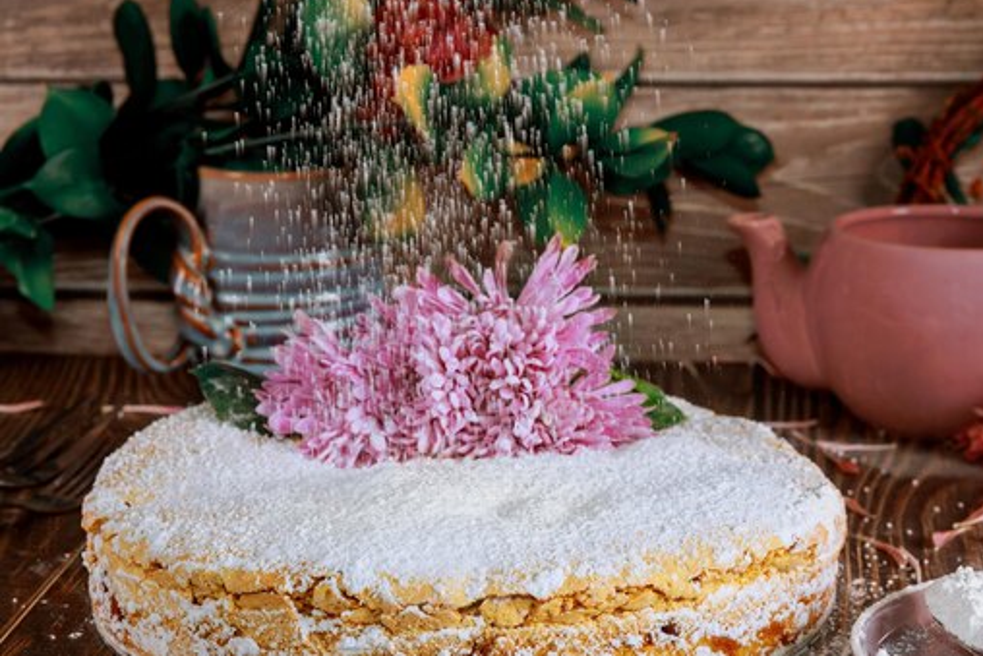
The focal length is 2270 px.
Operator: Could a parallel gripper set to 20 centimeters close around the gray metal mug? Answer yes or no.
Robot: yes
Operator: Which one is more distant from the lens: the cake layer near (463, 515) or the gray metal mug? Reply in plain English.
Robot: Ranking the cake layer near (463, 515) and the gray metal mug by depth, the farther comes out as the gray metal mug.
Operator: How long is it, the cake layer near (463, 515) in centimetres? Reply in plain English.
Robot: The maximum extent of the cake layer near (463, 515) is roughly 26.7 centimeters.
